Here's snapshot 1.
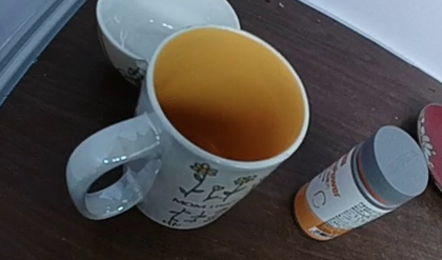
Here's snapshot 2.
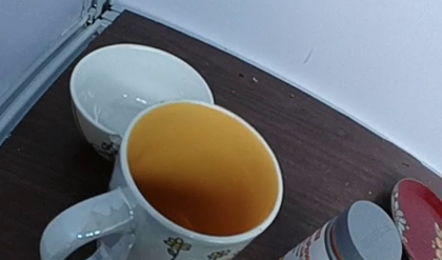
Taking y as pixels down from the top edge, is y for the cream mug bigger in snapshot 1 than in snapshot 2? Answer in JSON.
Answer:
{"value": "no"}
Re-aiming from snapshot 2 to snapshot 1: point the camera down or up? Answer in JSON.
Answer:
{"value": "down"}
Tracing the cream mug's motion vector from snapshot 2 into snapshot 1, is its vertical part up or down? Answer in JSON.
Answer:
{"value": "up"}
